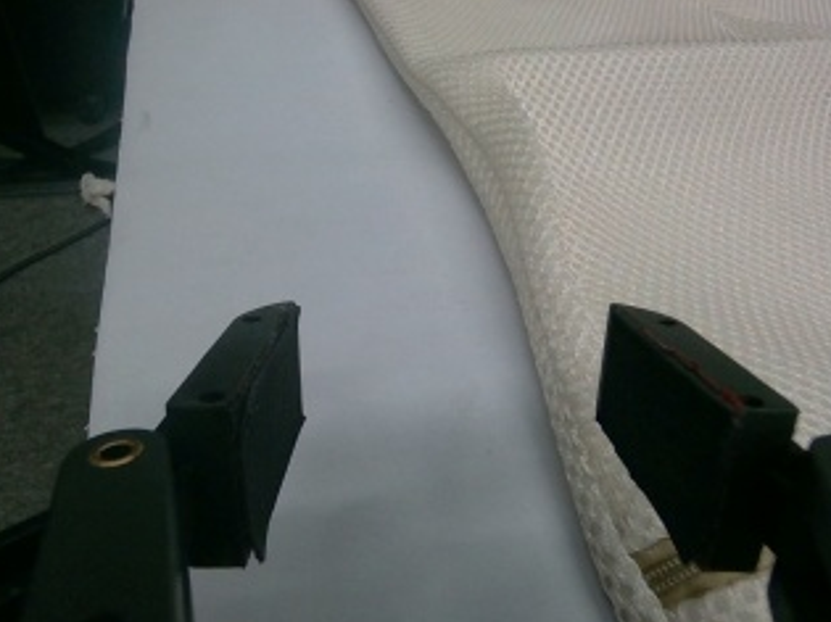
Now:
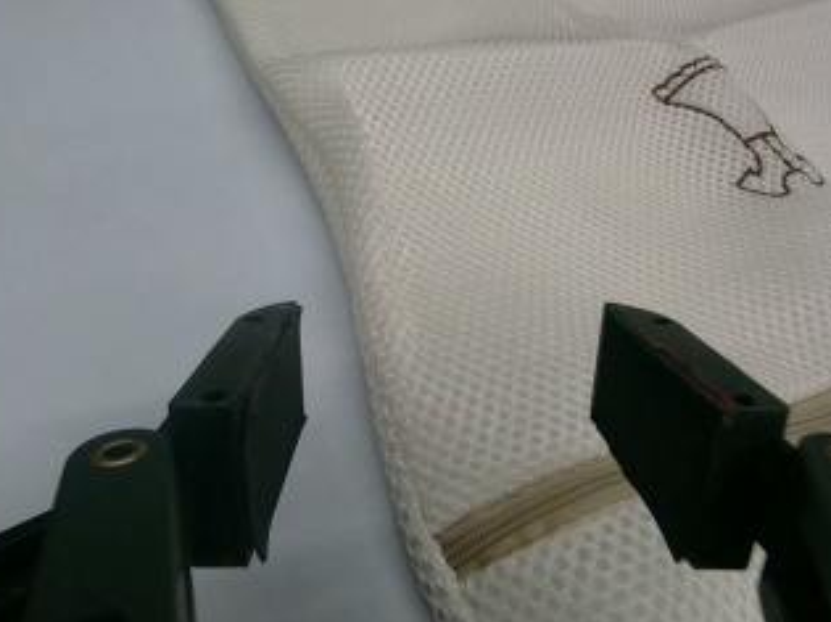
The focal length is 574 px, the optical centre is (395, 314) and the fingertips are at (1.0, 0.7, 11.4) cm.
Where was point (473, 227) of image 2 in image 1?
[647, 228]
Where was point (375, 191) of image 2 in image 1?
[549, 182]
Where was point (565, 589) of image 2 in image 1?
out of view
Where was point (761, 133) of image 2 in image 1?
out of view
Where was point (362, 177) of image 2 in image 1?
[534, 169]
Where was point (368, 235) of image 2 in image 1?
[542, 226]
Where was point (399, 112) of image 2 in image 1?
[563, 109]
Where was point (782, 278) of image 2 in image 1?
out of view
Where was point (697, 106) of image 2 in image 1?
out of view
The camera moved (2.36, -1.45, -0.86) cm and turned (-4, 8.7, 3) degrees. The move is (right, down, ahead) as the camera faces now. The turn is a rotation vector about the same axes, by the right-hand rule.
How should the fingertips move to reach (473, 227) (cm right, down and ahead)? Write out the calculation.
Match in image 1: (647, 228)
Lens distortion: small
With the camera's turn undone = (647, 228) rotated by (4, -8.7, -3) degrees = (546, 182)
Parallax in x = 546 - 473 = 73 px
Pixels from centre = 546 - 395 = 151 px
Depth = (focal length × move right - pixels from centre × move ahead) / parallax = (574 × 2.36 - 151 × (-0.86)) / 73 = (1354.64 - (-129.86)) / 73 = 1484.5 / 73 = 20.3 cm
Right of the camera = (x - centre x) × depth / focal length = (473 - 395) × 20.3 / 574 = 2.8 cm
Down from the camera = (y - centre y) × depth / focal length = (227 - 314) × 20.3 / 574 = -3.1 cm
Offset = (right, down, depth) - fingertips = (2.8, -3.1, 20.3) - (1.0, 0.7, 11.4) = (1.8, -3.8, 8.9) cm
Between the fingers? no
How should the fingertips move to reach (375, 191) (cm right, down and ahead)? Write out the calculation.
Match in image 1: (549, 182)
Lens distortion: small
With the camera's turn undone = (549, 182) rotated by (4, -8.7, -3) degrees = (453, 138)
Parallax in x = 453 - 375 = 78 px
Pixels from centre = 453 - 395 = 58 px
Depth = (focal length × move right - pixels from centre × move ahead) / parallax = (574 × 2.36 - 58 × (-0.86)) / 78 = (1354.64 - (-49.88)) / 78 = 1404.52 / 78 = 18.0 cm
Right of the camera = (x - centre x) × depth / focal length = (375 - 395) × 18.0 / 574 = -0.6 cm
Down from the camera = (y - centre y) × depth / focal length = (191 - 314) × 18.0 / 574 = -3.9 cm
Offset = (right, down, depth) - fingertips = (-0.6, -3.9, 18.0) - (1.0, 0.7, 11.4) = (-1.6, -4.6, 6.6) cm
Between the fingers? no
